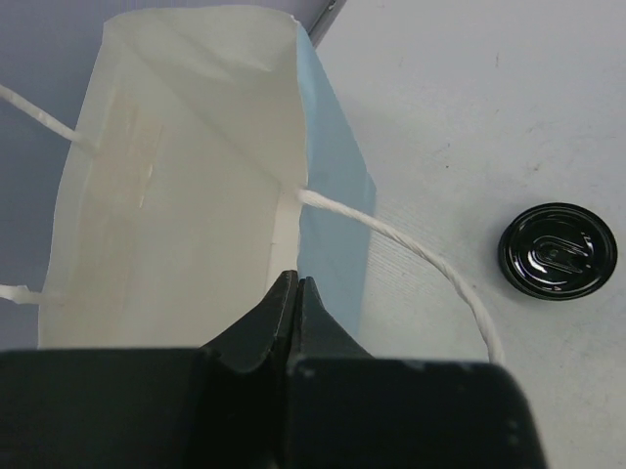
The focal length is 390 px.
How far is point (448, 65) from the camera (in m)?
0.45
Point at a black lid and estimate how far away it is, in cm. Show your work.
Position in the image: (558, 249)
Edges: (557, 203), (557, 299)
Apparent size = 299 - 203 = 96 px
True size ≈ 8.9 cm
Depth = focal length × true size / apparent size = 390 × 8.9 / 96 = 36.2 cm
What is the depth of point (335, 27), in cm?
47.0
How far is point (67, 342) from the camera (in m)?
0.34
